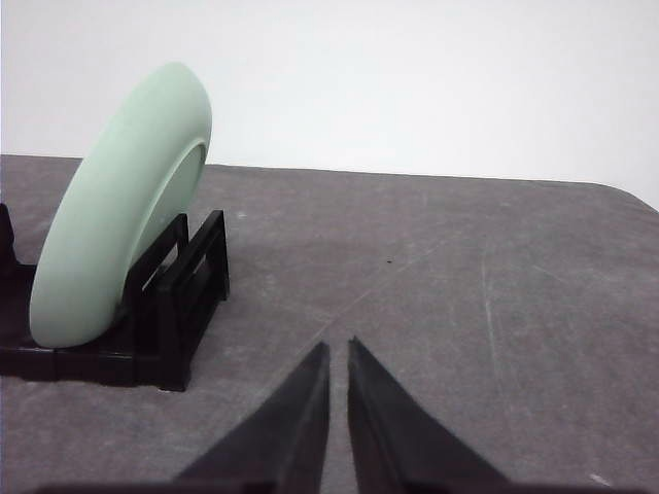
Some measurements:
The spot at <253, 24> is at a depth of 25 in.
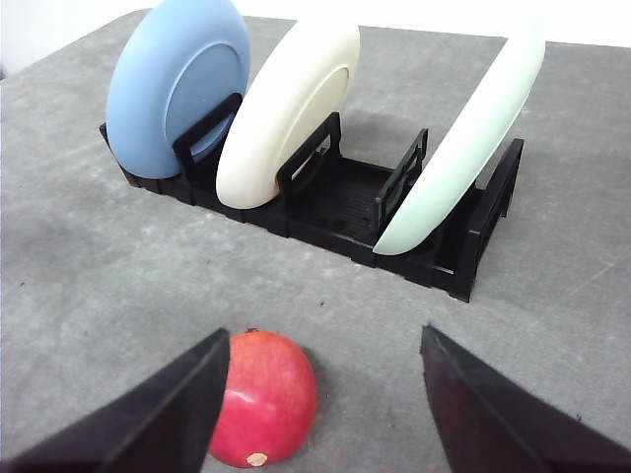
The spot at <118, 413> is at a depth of 3 in.
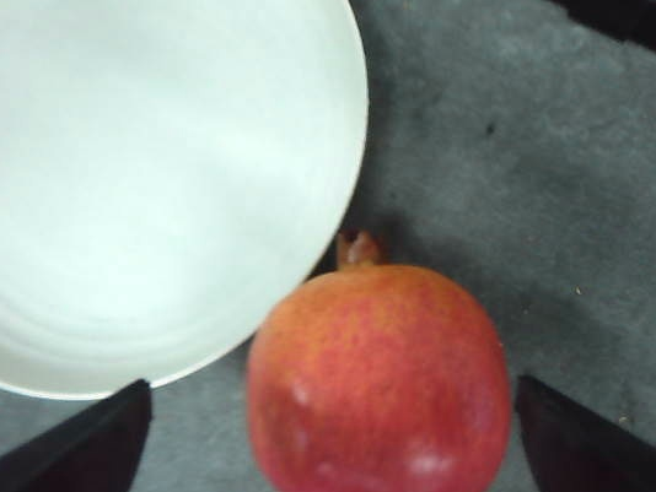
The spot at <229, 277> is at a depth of 8 in.
